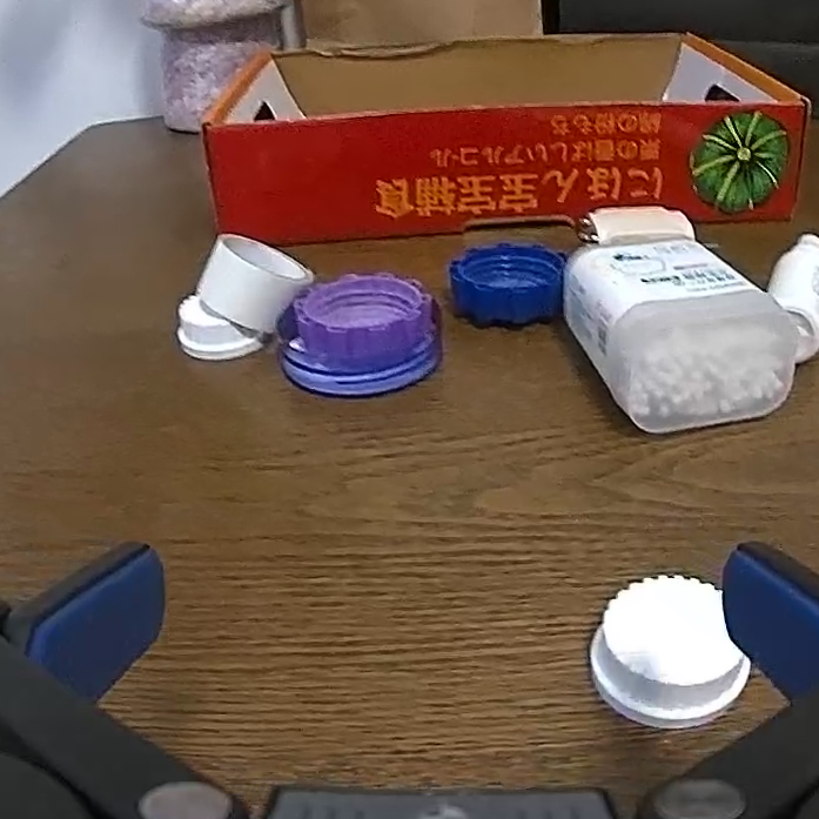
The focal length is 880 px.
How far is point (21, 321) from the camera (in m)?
0.405
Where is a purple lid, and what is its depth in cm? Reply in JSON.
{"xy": [376, 321], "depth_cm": 33.3}
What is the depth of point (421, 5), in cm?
68.8
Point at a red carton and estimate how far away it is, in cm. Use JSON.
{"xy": [481, 131], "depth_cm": 43.8}
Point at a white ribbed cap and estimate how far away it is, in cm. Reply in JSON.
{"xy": [663, 660], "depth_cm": 19.3}
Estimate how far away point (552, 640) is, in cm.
22.1
